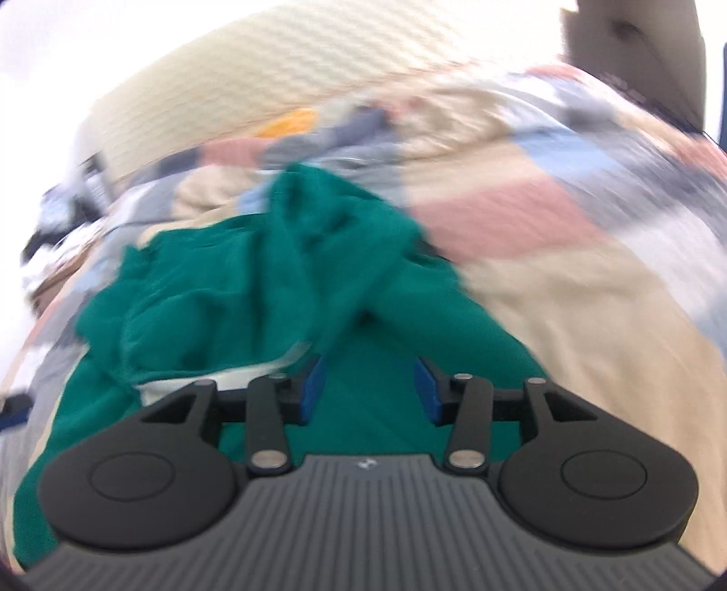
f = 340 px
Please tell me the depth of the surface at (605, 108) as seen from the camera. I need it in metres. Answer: ~0.566 metres
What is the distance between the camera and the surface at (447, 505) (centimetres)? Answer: ~4.4 centimetres
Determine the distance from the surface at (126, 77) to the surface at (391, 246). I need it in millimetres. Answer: ~1235 millimetres
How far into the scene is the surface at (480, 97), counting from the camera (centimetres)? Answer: ~60.4 centimetres
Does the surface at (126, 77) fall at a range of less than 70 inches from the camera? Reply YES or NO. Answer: YES
